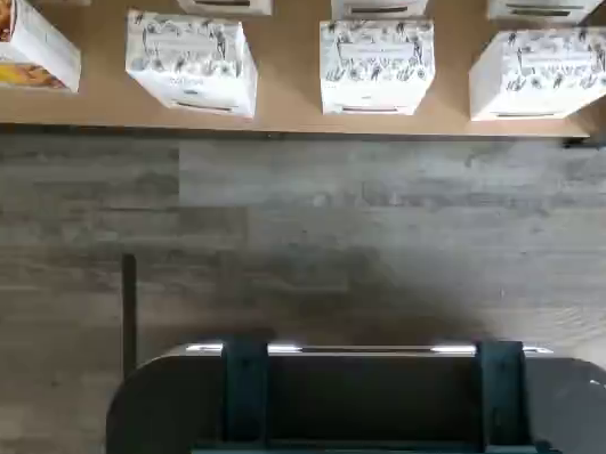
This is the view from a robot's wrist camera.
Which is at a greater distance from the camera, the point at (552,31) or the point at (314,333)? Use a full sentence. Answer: Comparing the point at (552,31) with the point at (314,333), the object at greater depth is the point at (314,333).
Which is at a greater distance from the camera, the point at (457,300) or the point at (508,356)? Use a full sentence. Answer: Comparing the point at (457,300) with the point at (508,356), the object at greater depth is the point at (457,300).
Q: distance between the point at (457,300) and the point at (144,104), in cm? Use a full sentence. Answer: Taking depth into account, the point at (457,300) and the point at (144,104) are 51.5 centimeters apart.
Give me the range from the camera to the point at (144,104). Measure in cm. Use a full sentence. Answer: The point at (144,104) lies at roughly 94.2 centimeters from the camera.
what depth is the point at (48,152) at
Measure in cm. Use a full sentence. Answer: The range from the camera to the point at (48,152) is 102.0 centimeters.
